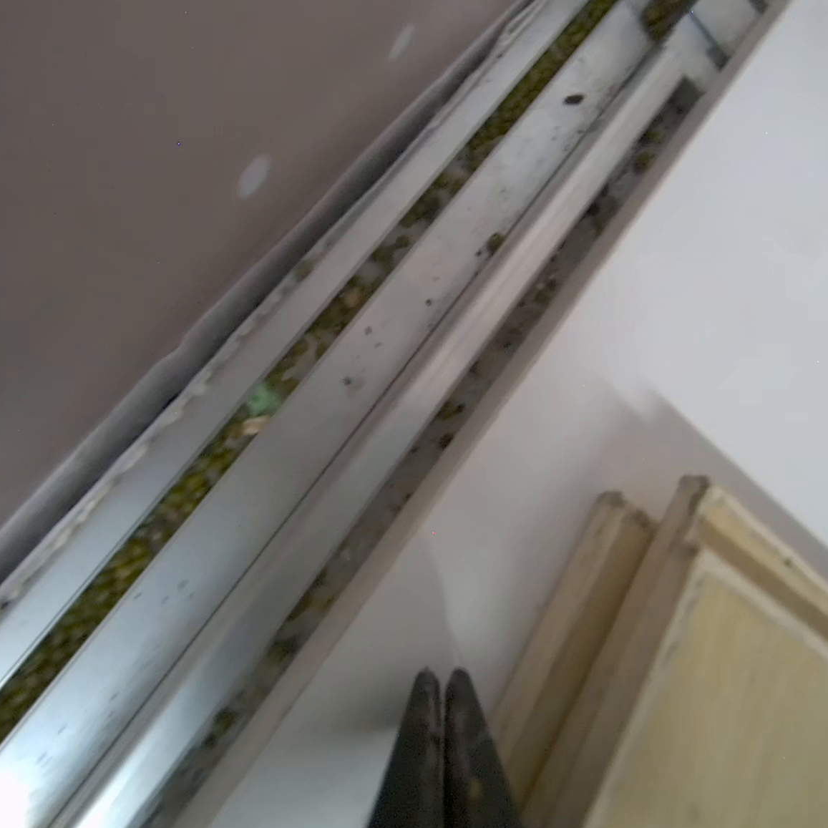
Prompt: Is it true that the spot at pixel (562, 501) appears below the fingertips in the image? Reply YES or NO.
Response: NO.

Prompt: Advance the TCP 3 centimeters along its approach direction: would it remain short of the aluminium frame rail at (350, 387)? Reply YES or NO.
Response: YES

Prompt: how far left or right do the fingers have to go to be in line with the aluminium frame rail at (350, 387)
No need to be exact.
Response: 3 centimeters to the left, roughly.

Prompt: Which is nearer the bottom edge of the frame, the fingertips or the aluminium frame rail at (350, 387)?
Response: The fingertips are nearer the bottom of the frame than the aluminium frame rail at (350, 387).

